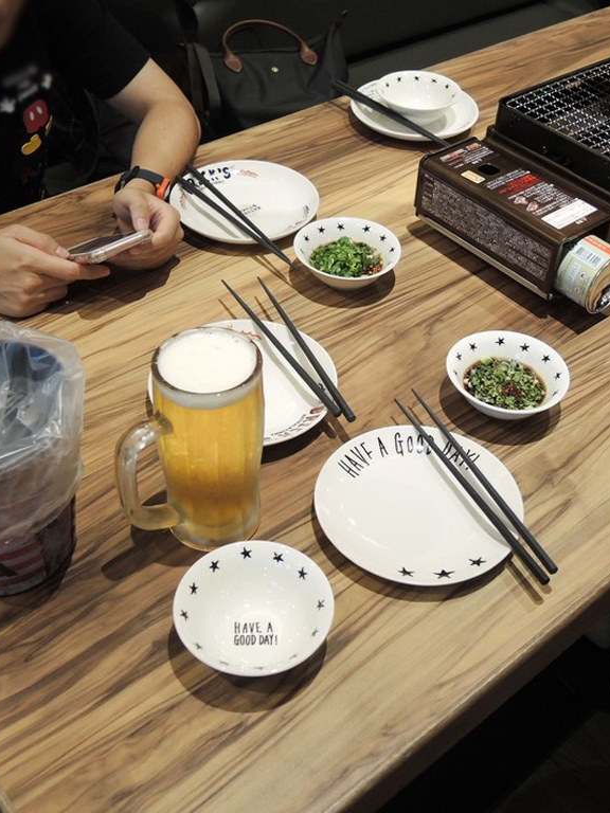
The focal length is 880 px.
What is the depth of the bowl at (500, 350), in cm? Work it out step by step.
Opposite edges: (446, 375), (570, 375)
Real size ~ 11.4 cm
Size in the image = 570 - 446 = 124 px
Distance = focal length * real size / size in the image = 880 * 11.4 / 124 = 80.9 cm
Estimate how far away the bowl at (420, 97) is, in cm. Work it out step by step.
Opposite edges: (379, 93), (461, 93)
Real size ~ 11.3 cm
Size in the image = 461 - 379 = 82 px
Distance = focal length * real size / size in the image = 880 * 11.3 / 82 = 121.3 cm
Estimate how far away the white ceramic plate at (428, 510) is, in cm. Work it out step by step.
Opposite edges: (313, 505), (523, 505)
Real size ~ 17.2 cm
Size in the image = 523 - 313 = 210 px
Distance = focal length * real size / size in the image = 880 * 17.2 / 210 = 72.1 cm
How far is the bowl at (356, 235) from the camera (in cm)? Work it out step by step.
Opposite edges: (294, 254), (401, 254)
Real size ~ 11.3 cm
Size in the image = 401 - 294 = 107 px
Distance = focal length * real size / size in the image = 880 * 11.3 / 107 = 92.9 cm
